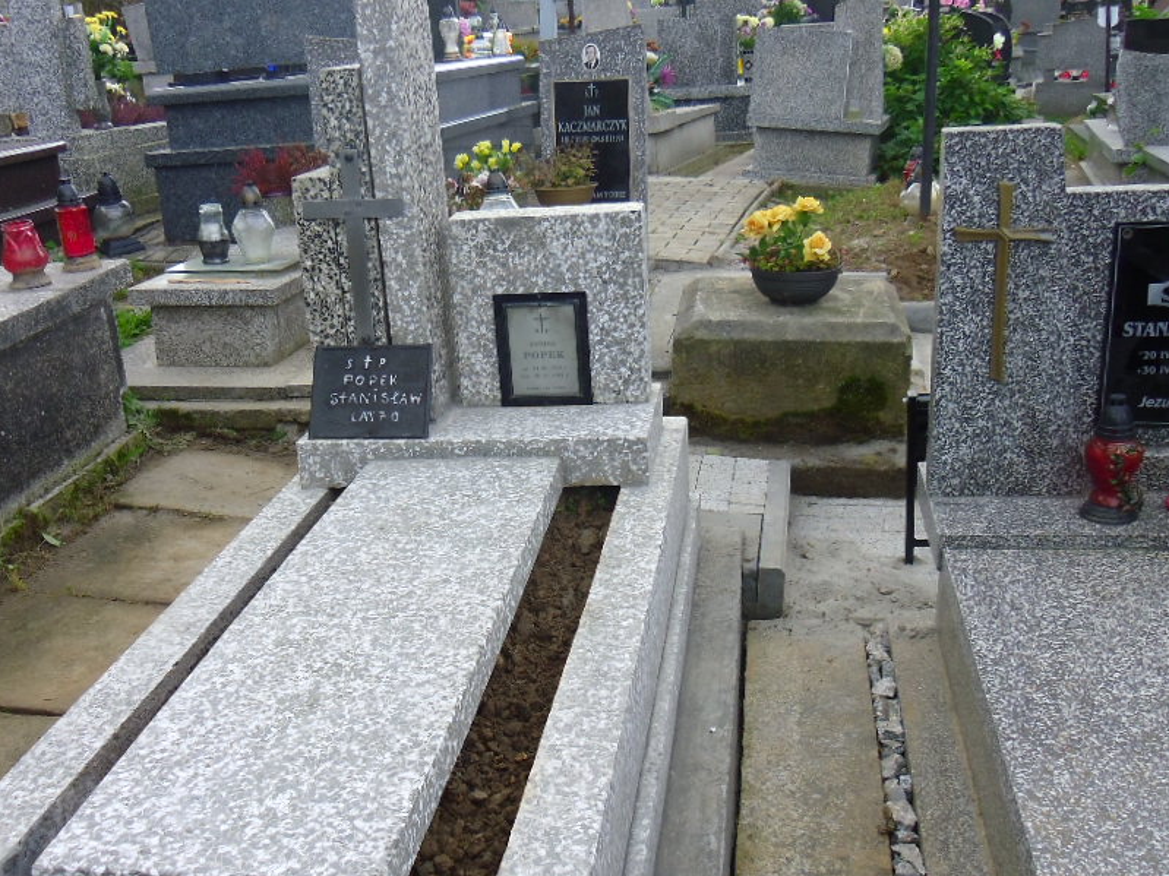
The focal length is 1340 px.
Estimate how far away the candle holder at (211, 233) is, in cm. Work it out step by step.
Opposite edges: (206, 203), (219, 264)
Real size ≈ 22.7 cm
Size in pixels = √((219 − 206)² + (264 − 203)²) = 62 px
Distance = focal length × real size ÷ size in pixels = 1340 × 22.7 ÷ 62 = 490.6 cm
